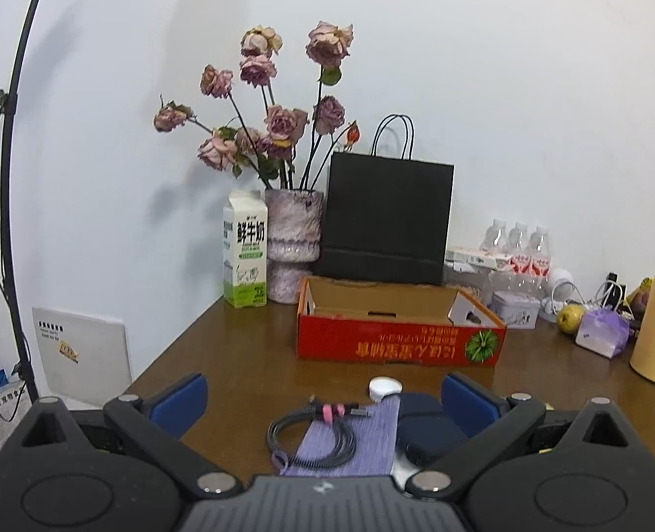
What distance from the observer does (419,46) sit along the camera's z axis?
2.450 feet

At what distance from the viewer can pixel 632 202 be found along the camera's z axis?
2.537ft

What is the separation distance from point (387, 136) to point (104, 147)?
2.461 ft

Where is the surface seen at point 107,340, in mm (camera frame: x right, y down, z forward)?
(-663, 217, 944)

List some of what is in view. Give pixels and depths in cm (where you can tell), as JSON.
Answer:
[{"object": "coiled black cable", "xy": [310, 437]}, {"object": "open red cardboard box", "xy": [401, 346], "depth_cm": 52.4}, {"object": "dark blue pouch", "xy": [428, 432], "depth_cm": 31.7}, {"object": "milk carton", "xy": [244, 250], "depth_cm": 70.7}, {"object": "black paper bag", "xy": [388, 223], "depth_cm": 73.1}, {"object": "purple cloth", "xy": [375, 444], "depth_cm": 32.5}]

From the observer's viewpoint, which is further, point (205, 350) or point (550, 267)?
point (550, 267)

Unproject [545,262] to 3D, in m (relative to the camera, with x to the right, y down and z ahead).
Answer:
(0.531, -0.014, 0.783)

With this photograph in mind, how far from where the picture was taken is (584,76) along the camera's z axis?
717mm

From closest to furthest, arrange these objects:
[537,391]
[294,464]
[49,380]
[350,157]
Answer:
[294,464] → [537,391] → [350,157] → [49,380]

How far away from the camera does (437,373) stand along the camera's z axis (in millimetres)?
513

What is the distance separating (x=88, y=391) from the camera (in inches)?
38.94

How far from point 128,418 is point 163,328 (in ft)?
3.138

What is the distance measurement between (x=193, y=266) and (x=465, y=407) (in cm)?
87.1

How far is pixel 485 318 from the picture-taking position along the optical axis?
23.47 inches

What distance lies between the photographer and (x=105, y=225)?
882mm

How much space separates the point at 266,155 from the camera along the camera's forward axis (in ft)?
2.350

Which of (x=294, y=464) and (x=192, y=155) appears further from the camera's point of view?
(x=192, y=155)

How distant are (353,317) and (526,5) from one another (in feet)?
3.105
